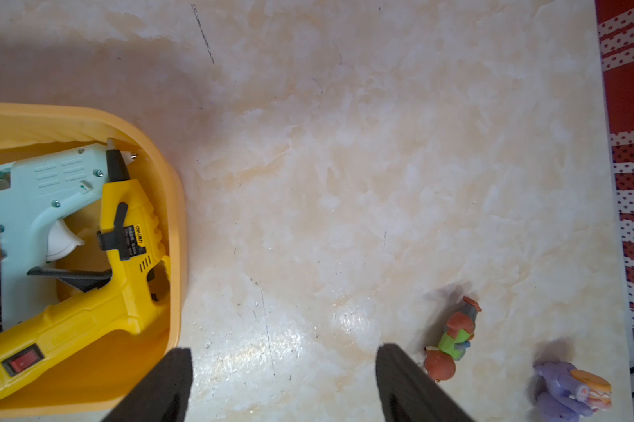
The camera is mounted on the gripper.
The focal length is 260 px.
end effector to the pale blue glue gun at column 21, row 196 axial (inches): 4.0
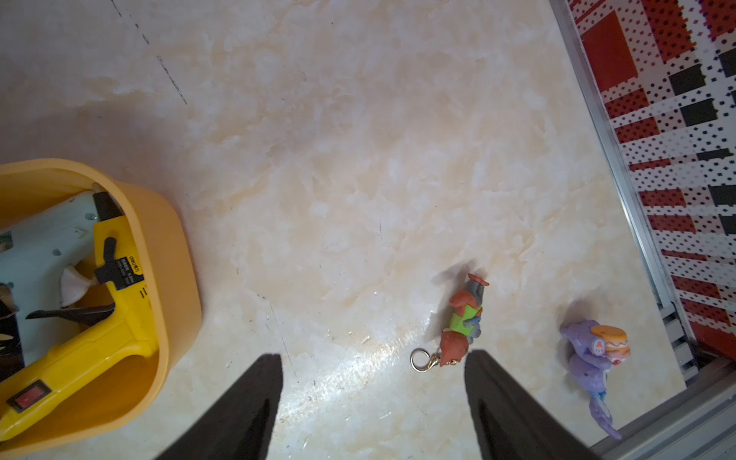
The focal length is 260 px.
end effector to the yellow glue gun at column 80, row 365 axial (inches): 2.2
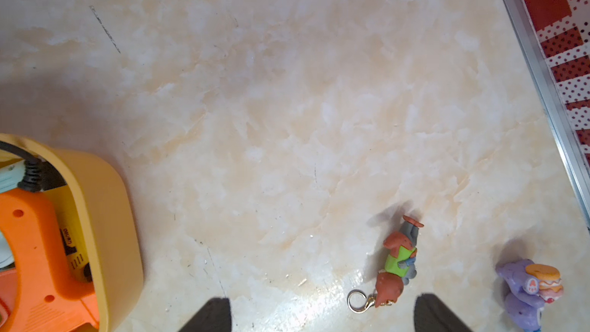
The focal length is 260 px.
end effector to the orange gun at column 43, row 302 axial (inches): 2.2
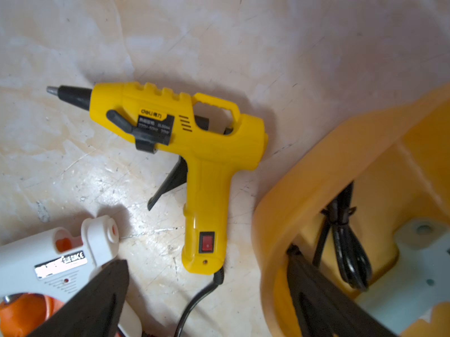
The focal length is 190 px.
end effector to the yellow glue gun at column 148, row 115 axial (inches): 2.0
